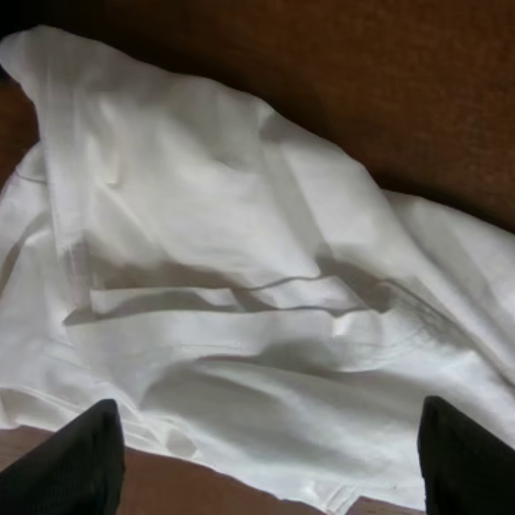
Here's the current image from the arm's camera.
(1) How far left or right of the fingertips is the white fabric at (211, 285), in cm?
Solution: Left: 2.5 centimeters
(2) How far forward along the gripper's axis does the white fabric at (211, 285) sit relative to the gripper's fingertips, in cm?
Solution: Around 9.0 centimeters
